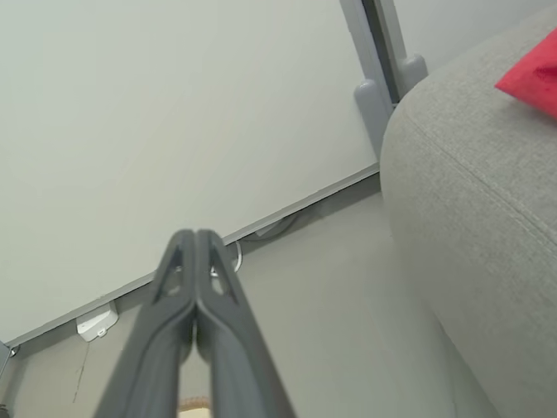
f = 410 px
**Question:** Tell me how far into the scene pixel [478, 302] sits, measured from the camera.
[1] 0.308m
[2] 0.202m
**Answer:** 1

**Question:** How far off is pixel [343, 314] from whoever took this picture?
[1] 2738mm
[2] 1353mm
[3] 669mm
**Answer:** 3

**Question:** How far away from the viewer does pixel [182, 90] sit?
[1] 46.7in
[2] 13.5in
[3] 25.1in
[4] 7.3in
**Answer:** 3

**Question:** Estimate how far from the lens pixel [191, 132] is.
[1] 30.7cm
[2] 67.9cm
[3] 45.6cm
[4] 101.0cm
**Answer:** 2

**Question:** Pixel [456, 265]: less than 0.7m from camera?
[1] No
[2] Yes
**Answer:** 2

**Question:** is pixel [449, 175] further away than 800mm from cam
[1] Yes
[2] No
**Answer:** 2

